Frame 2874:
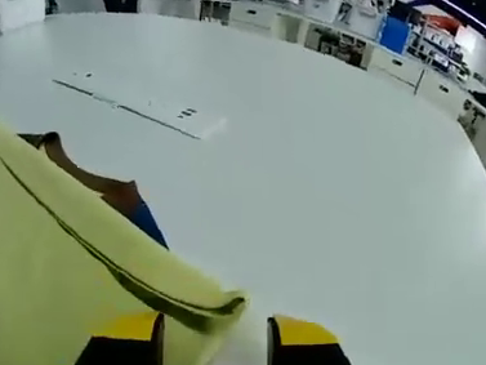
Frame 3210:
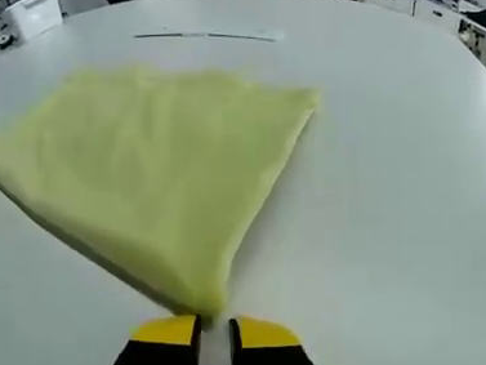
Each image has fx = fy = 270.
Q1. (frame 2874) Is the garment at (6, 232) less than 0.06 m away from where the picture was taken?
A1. nope

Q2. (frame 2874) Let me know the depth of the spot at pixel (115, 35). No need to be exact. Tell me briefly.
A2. From where the picture was taken, the spot at pixel (115, 35) is about 0.57 m away.

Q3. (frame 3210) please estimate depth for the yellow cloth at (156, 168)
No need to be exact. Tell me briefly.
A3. The range from the camera to the yellow cloth at (156, 168) is 0.18 m.

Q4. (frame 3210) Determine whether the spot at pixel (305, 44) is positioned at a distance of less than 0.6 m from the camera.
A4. yep

